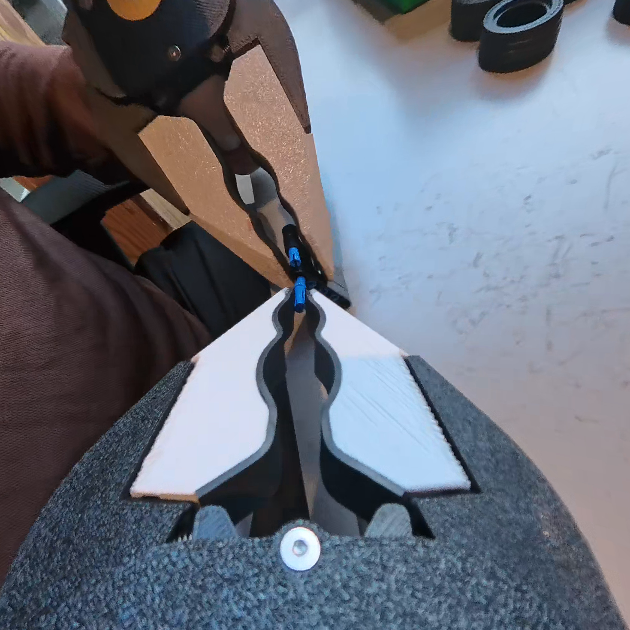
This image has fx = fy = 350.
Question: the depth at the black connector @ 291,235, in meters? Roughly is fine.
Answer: Around 0.16 m.

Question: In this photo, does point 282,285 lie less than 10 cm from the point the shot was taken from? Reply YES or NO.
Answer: NO

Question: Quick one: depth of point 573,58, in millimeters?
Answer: 219 mm, roughly.

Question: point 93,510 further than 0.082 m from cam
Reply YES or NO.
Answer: NO

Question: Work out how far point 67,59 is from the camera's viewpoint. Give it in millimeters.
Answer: Point 67,59 sits about 237 mm away.

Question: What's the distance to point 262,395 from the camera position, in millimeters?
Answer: Around 83 mm.

